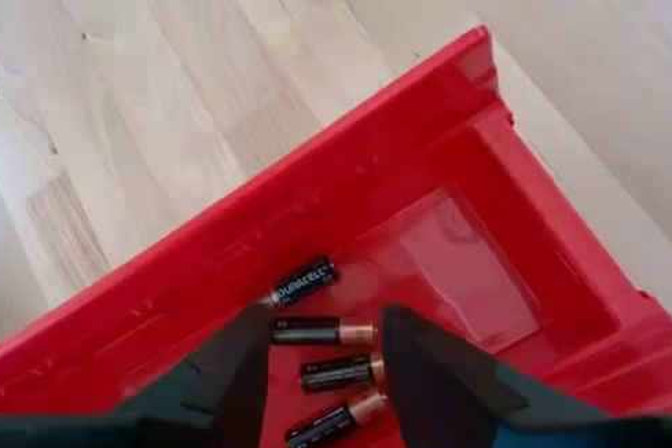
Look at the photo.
Please indicate whether the robot's gripper is to the left or right of the black-and-copper battery near (334, 423) in the image. left
Which sideways direction, as seen in the image, moves the gripper away from the red tray near (417, 194)? left
Moving the red tray near (417, 194) toward the copper-topped battery near (297, 330): is that a move to the left or to the right in this view? left
